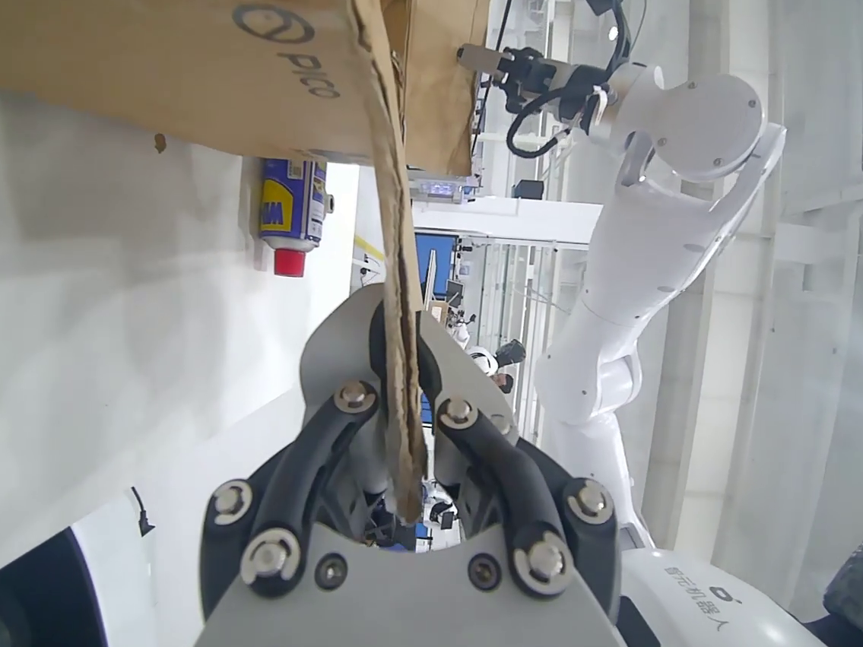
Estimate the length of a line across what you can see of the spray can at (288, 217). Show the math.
True size: about 6.5 cm
Edges: (260, 216), (322, 219)
Size in the image = sqrt((322 - 260)^2 + (219 - 216)^2) = 62 px
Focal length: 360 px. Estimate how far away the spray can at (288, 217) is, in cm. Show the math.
Depth = focal length * true size / size in the image = 360 * 6.5 / 62 = 37.7 cm
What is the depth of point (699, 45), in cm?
451.8
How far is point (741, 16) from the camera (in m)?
3.986
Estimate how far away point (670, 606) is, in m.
0.280
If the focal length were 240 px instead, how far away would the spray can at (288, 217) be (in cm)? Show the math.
Depth = focal length * true size / size in the image = 240 * 6.5 / 62 = 25.2 cm
